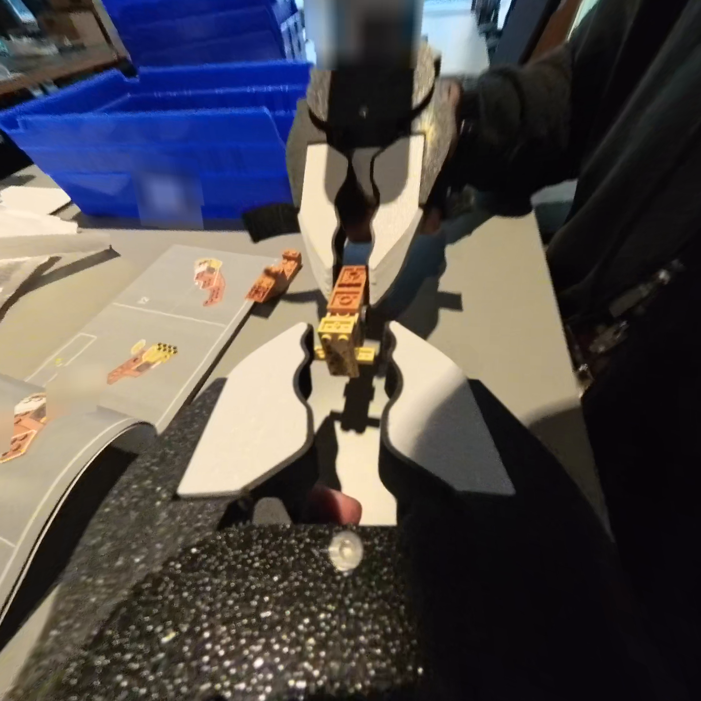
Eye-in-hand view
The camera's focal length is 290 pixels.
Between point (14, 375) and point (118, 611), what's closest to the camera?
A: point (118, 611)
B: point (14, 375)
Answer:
A
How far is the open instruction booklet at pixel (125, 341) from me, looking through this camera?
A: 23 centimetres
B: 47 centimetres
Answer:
A
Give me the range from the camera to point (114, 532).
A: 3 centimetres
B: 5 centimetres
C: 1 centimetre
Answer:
B
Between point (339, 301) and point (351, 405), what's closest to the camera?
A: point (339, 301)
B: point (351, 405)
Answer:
A
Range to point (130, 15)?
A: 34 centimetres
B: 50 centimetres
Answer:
B
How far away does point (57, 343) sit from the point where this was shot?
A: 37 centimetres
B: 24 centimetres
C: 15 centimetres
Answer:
B
